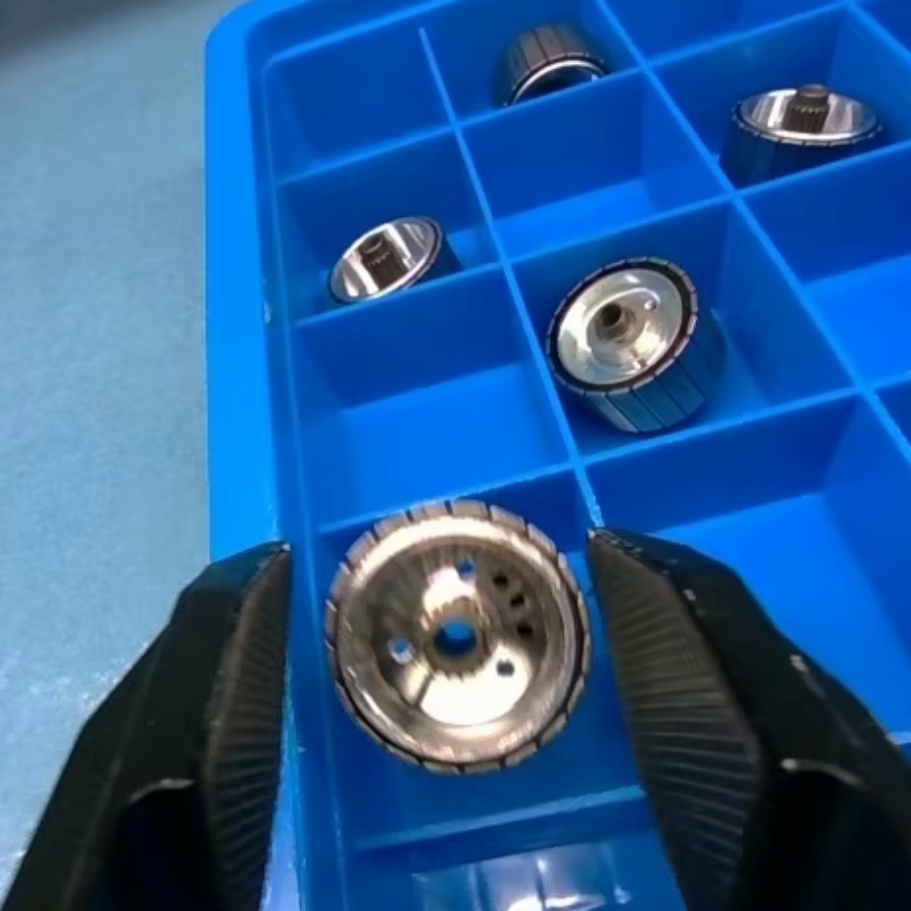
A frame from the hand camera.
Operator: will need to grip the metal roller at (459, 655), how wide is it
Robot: Best guess: 43 mm.
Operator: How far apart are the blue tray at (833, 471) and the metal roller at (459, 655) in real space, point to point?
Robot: About 85 mm.
